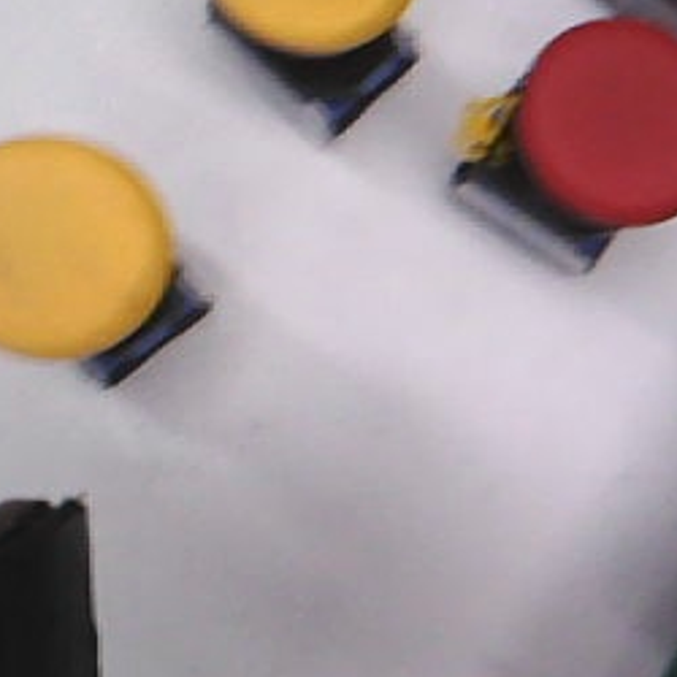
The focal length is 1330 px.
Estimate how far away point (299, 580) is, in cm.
28.7
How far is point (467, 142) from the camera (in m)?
0.268
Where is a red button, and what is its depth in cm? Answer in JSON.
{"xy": [618, 125], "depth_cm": 23.2}
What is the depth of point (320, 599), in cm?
28.8
